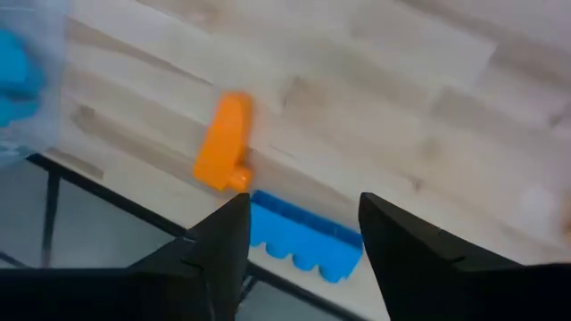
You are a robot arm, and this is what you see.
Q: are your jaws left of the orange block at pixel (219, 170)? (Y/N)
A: N
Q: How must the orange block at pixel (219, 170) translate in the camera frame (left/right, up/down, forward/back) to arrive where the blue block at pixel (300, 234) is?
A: 8.2 centimeters right, 6.7 centimeters down, 0.8 centimeters forward
